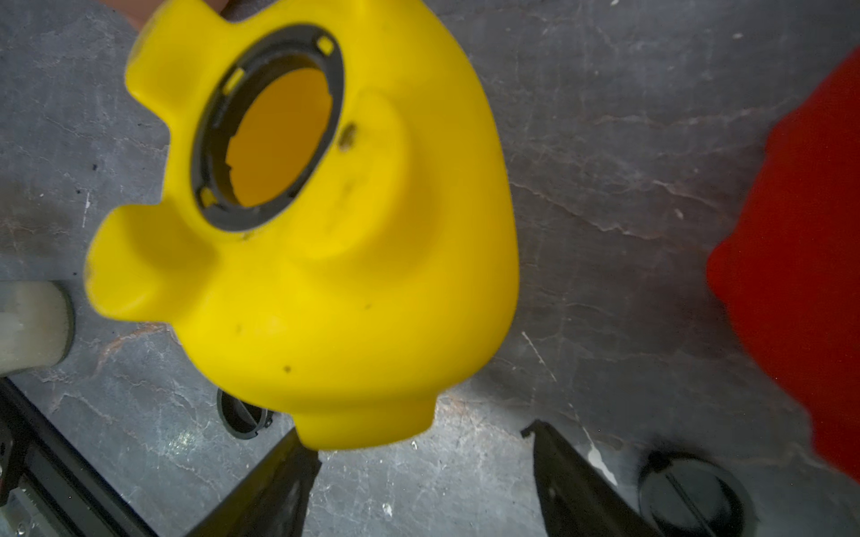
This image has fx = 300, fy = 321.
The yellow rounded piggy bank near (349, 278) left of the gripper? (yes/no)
yes
